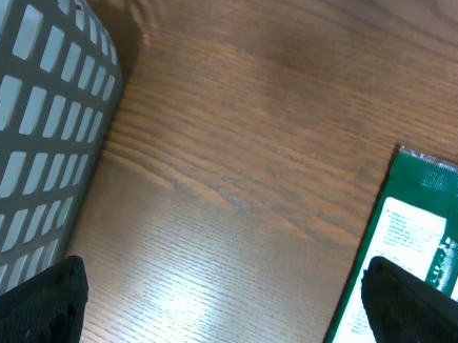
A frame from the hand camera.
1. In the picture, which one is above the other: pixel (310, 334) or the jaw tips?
the jaw tips
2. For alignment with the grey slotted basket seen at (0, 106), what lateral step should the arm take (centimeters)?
left by 10.3
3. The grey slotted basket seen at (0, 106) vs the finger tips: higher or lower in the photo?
higher
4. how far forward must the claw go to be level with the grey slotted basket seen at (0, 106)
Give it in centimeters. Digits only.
8.1
